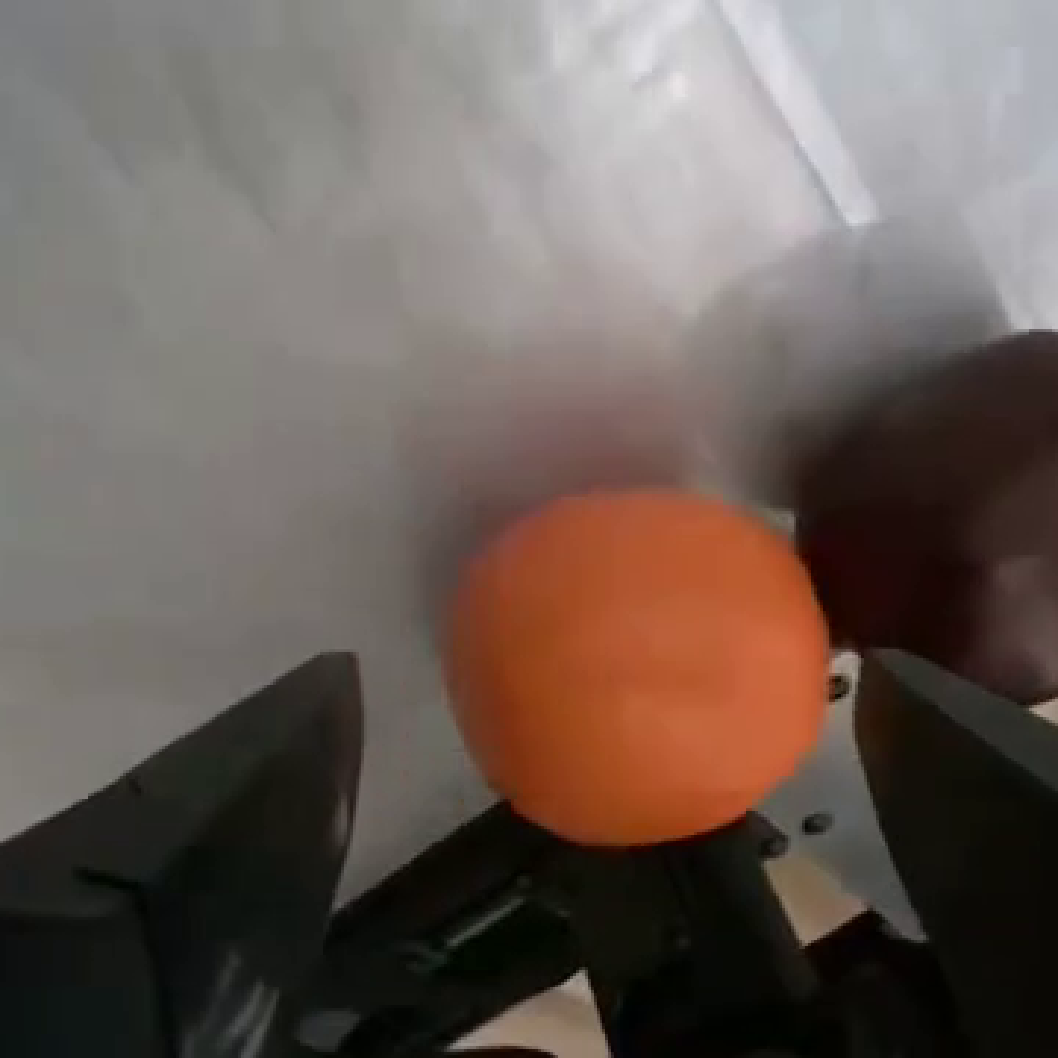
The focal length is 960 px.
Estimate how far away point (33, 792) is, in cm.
21.5
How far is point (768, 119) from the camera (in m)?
0.165
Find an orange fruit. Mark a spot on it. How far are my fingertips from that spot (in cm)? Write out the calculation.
Where the fingertips would meet: pixel (613, 700), depth ≈ 10.9 cm
Orange fruit: pixel (639, 656), depth ≈ 16.2 cm
Forward = object depth − fingertip depth = 16.2 − 10.9 = 5.3 cm
Right of the fingertips ≈ 0.9 cm
Down from the fingertips ≈ 0.2 cm
Total distance = √(forward² + right² + down²) = √(5.3² + 0.9² + 0.2²) = 5.4 cm
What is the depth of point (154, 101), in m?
0.143
